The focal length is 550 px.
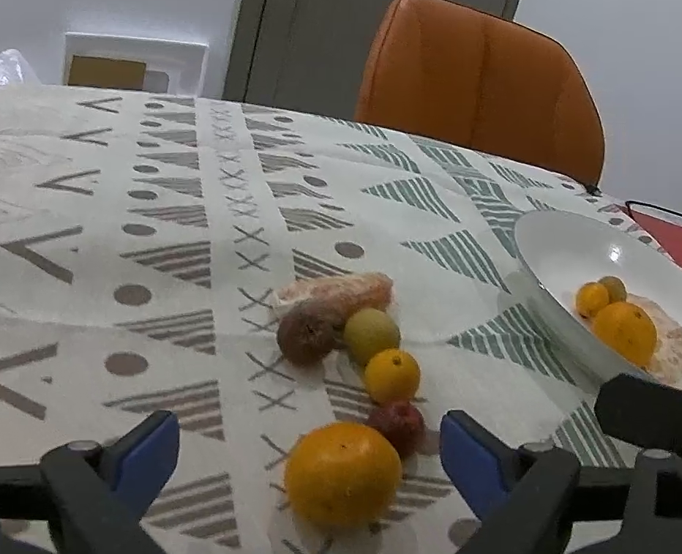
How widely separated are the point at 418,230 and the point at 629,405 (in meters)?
0.246

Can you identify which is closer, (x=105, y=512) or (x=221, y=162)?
(x=105, y=512)

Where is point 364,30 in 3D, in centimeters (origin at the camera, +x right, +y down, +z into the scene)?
(7.9, -77.4, 158.9)

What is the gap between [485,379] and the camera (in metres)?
0.261

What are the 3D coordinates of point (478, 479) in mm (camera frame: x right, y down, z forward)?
(32, 47, 117)

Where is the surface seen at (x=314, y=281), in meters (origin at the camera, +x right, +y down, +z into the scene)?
(-0.013, 0.002, 0.271)

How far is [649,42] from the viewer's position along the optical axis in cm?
106.7

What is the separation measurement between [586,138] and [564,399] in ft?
2.349

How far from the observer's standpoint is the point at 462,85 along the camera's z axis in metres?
0.806

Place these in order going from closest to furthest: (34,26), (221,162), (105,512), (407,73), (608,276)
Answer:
(105,512), (608,276), (221,162), (407,73), (34,26)

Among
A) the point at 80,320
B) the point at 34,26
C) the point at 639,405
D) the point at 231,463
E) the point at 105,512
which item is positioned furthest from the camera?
the point at 34,26

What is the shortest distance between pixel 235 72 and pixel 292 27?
0.226 metres

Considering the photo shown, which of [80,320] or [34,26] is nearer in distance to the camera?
[80,320]

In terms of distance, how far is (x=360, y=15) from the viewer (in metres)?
1.561

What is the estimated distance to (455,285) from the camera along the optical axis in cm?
32.8

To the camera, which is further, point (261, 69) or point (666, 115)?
point (261, 69)

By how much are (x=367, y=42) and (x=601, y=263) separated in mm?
1433

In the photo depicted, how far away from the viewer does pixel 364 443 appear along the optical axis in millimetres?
169

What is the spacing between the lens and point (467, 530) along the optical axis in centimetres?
18.5

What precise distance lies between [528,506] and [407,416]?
0.130 m

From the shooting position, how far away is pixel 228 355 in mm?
233

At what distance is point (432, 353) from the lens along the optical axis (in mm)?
269

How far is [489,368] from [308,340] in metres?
0.100
